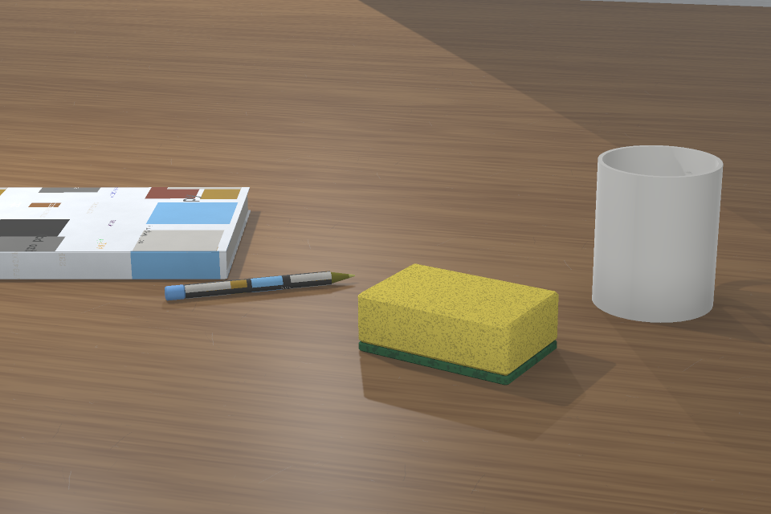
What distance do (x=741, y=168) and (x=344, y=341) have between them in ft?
1.83

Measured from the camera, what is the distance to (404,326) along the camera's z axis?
3.024 ft

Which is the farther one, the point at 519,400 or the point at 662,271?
the point at 662,271

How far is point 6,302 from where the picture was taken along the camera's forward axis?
1.04m

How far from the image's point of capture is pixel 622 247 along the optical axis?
0.99 metres

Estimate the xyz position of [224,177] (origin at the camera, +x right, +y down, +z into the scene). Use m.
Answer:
(-0.149, -0.073, 1.343)

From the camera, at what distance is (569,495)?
760 mm

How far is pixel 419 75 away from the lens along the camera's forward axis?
177.5 centimetres

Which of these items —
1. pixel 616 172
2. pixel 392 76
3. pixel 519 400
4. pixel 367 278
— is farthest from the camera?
pixel 392 76

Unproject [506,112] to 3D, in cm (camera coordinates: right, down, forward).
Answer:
(13.2, -15.7, 158.3)

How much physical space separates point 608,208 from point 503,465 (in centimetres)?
26.0

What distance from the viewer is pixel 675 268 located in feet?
3.21

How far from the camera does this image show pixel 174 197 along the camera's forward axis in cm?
120.9

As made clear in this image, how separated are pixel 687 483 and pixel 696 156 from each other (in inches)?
12.63

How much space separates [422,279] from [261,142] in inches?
21.45

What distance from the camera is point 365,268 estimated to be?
110.1 centimetres

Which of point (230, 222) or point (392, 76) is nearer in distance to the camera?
point (230, 222)
